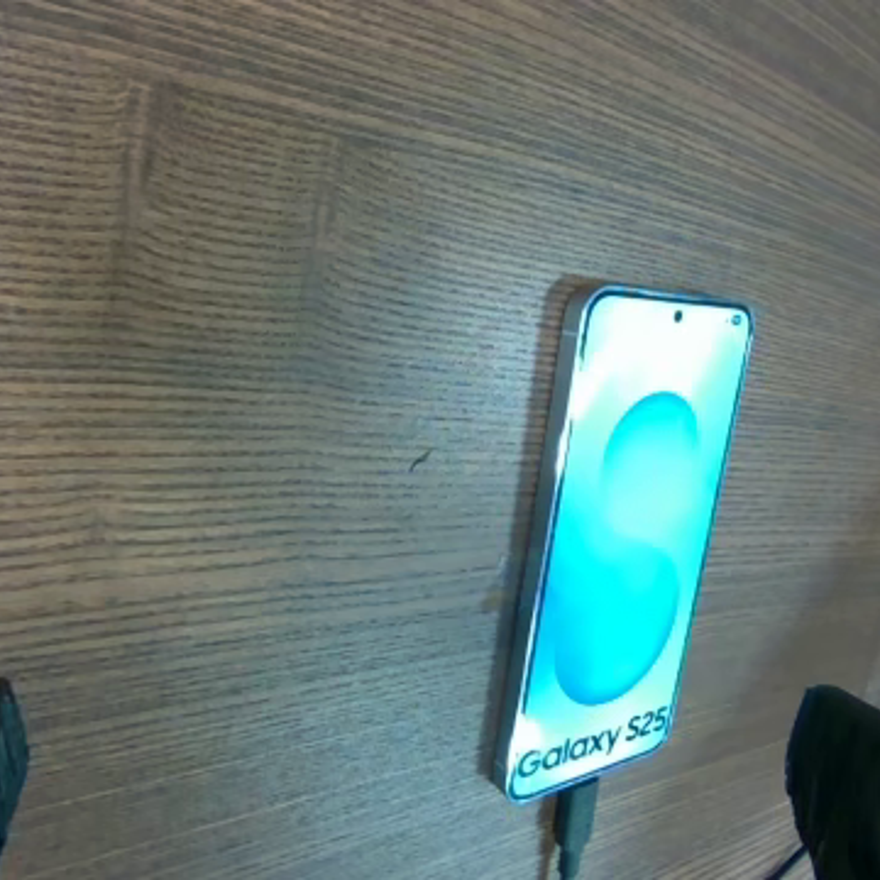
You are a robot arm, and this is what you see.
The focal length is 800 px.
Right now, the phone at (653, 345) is 14cm from the gripper tips.
